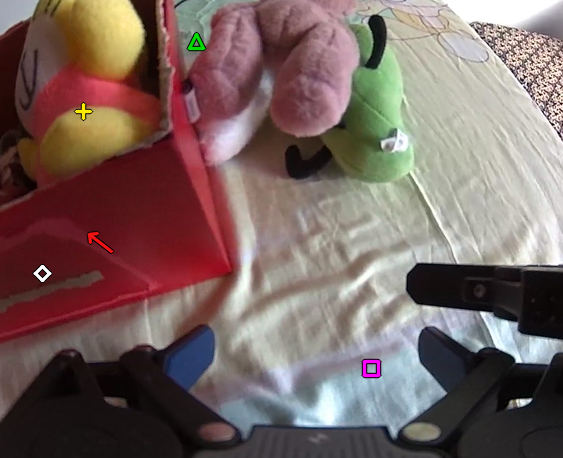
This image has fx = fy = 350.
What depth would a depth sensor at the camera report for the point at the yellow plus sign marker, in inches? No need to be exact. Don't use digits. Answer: four inches
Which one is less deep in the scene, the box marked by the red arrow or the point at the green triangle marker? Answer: the box marked by the red arrow
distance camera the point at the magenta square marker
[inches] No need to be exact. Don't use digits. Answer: eight inches
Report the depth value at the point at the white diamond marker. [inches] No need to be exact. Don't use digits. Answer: six inches
